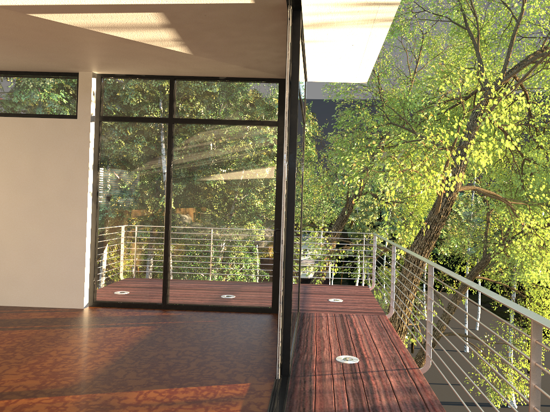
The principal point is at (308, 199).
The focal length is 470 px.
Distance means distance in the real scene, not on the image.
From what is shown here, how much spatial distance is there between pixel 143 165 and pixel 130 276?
3.88 ft

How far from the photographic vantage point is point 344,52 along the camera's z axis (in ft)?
14.4

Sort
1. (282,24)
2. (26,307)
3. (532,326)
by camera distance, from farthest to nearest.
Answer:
(26,307) > (282,24) > (532,326)

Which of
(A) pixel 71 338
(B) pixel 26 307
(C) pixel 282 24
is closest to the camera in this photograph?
(C) pixel 282 24

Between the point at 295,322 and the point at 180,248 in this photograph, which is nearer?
the point at 295,322

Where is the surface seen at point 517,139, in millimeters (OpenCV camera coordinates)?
(2670, -762, 6054)

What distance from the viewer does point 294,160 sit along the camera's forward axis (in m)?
3.20

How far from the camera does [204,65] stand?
14.3ft

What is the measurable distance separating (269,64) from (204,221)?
178cm

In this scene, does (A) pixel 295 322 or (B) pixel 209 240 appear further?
(B) pixel 209 240

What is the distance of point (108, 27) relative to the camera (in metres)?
3.16

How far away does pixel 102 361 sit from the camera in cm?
337

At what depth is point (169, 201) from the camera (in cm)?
504

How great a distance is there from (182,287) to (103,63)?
2.36 metres

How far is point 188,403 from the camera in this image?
2.73 m

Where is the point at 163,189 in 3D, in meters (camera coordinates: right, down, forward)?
(-1.54, -0.10, 5.05)

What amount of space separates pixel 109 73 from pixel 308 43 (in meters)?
2.34

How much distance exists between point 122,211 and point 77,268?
2.42 ft

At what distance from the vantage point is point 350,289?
649 cm

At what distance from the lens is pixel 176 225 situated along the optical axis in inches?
198

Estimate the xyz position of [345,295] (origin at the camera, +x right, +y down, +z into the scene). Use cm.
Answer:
(47, 124, 609)

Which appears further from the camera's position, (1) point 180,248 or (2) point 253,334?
(1) point 180,248

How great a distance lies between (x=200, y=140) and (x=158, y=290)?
1.65 metres
